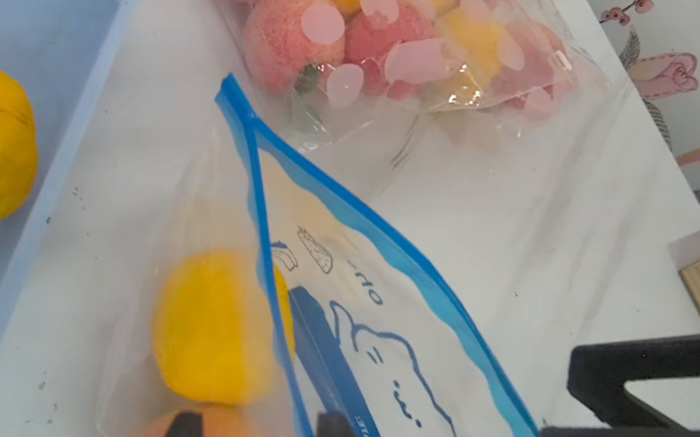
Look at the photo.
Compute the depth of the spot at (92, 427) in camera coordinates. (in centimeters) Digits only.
24
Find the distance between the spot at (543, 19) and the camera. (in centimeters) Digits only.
43
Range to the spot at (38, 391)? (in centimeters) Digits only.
23
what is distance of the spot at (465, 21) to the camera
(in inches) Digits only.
15
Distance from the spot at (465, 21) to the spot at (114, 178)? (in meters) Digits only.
0.25
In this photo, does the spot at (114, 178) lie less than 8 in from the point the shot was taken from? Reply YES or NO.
NO
